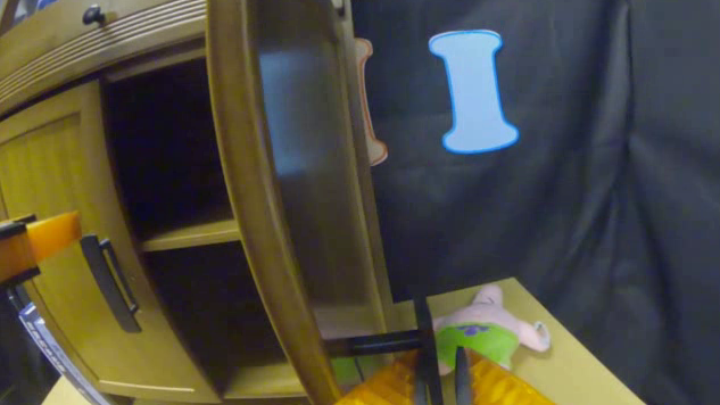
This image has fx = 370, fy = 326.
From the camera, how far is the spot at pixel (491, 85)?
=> 690 mm
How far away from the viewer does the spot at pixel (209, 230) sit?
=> 375 mm
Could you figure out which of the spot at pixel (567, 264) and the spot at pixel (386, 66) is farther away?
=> the spot at pixel (567, 264)
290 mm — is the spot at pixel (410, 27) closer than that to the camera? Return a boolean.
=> false
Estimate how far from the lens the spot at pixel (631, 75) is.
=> 676 mm
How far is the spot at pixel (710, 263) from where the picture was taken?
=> 538 mm
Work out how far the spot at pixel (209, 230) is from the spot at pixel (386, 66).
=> 501 mm
